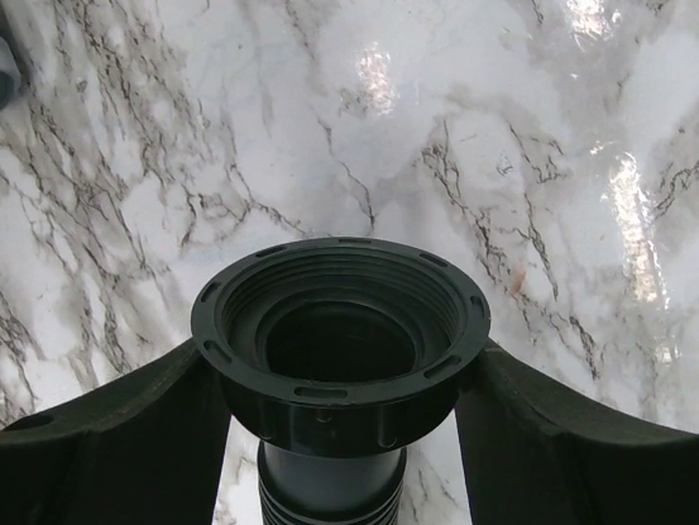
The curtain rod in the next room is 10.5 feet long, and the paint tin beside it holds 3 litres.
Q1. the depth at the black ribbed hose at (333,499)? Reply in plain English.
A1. The range from the camera to the black ribbed hose at (333,499) is 4.7 inches.

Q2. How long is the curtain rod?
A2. The curtain rod is 10.5 feet long.

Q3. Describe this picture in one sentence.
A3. Two dark gripper jaws are on either side of a black plastic tube with a wide, open round collar, above a shiny white surface with grey and brown marble-like veins.

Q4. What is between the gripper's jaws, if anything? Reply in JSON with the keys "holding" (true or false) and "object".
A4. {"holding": true, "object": "black plastic tube with a wide round collar"}

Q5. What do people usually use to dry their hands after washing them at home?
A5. A towel.

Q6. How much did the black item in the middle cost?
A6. Can't tell from the photo.

